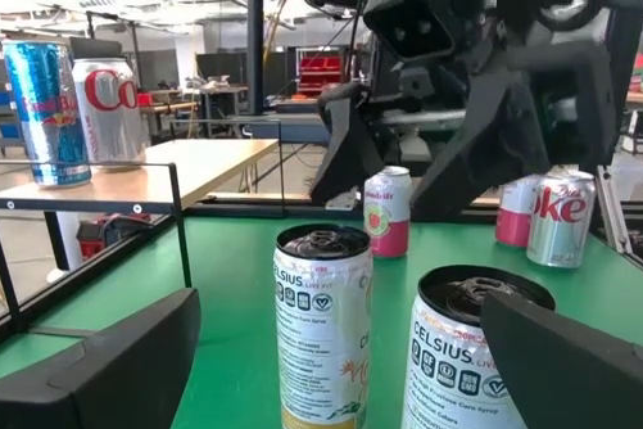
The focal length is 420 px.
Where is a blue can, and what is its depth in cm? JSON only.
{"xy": [37, 59], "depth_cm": 36.1}
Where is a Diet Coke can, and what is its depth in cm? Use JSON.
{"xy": [565, 197], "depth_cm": 51.7}
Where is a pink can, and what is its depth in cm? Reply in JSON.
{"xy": [514, 218], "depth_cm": 58.3}
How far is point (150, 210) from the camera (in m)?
0.358
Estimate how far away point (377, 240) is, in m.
0.578
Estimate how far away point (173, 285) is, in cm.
52.0
